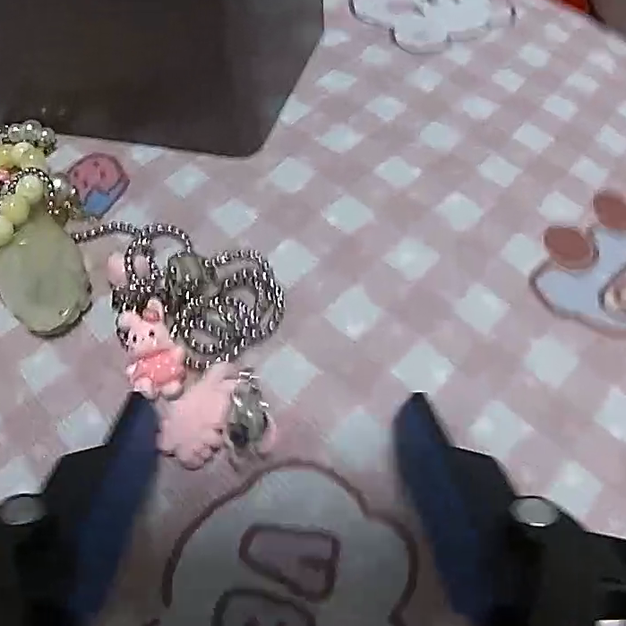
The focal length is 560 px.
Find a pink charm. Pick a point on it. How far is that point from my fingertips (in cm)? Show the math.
Where the fingertips would meet: at (279, 420), depth ~ 12.9 cm
Pink charm: at (159, 364), depth ~ 13.6 cm
Ahead = object depth - fingertip depth = 13.6 - 12.9 = 0.7 cm
Right of the fingertips ~ -3.0 cm
Down from the fingertips ~ -1.2 cm
Straight-line distance = sqrt(ahead**2 + right**2 + down**2) = sqrt(0.7**2 + (-3.0)**2 + (-1.2)**2) = 3.3 cm
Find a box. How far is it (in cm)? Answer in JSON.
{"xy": [159, 17], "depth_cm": 14.5}
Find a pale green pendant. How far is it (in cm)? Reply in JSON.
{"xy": [40, 276], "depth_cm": 15.6}
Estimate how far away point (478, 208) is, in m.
0.161
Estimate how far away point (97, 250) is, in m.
0.166
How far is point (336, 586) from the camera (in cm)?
10.4
